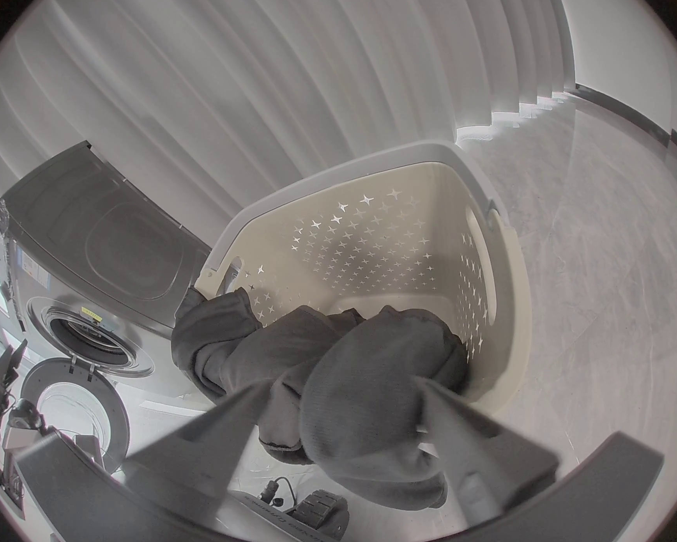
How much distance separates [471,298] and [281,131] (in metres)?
0.622

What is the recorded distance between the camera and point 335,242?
14.41 inches

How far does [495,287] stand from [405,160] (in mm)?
170

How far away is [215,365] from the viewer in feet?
0.589

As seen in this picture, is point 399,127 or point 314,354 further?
point 399,127

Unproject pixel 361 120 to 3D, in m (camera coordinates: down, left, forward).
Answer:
(-0.500, -0.076, 0.578)

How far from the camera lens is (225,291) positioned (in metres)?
0.315

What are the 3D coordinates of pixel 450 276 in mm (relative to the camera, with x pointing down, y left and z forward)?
(8, -194, 324)

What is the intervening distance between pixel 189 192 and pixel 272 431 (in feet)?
2.475

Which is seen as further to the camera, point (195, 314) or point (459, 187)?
point (195, 314)

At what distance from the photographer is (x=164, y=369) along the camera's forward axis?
0.466 meters

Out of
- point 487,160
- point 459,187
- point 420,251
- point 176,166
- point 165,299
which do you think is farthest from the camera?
point 487,160

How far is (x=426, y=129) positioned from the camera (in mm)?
647

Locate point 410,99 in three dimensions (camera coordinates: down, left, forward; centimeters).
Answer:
(-60.0, -24.9, 55.5)

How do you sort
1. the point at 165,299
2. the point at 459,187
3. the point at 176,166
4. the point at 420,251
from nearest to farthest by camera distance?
the point at 459,187
the point at 420,251
the point at 165,299
the point at 176,166

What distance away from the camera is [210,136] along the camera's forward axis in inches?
19.07

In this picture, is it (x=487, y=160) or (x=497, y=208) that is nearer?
(x=497, y=208)

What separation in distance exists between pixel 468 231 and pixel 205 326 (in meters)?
0.325

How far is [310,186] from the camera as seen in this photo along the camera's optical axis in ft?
0.904

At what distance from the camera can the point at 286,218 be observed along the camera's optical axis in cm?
33.3

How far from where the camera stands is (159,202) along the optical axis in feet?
1.646

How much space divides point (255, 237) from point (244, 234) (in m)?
0.022

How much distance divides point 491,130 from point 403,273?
86.9 centimetres
